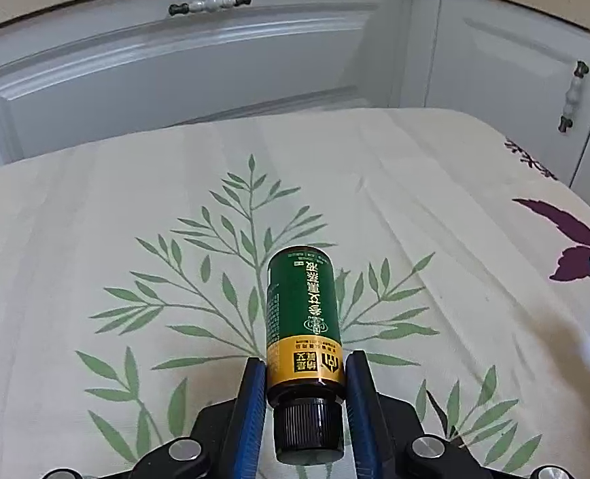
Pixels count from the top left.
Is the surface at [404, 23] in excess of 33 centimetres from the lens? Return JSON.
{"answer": true}
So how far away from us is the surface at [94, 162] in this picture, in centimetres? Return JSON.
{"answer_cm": 29.9}
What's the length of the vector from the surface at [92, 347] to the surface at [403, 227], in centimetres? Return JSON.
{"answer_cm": 17.8}
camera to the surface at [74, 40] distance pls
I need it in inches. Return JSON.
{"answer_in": 17.1}
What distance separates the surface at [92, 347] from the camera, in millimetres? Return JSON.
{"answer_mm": 167}
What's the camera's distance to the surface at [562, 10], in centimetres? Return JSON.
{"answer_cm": 44.4}
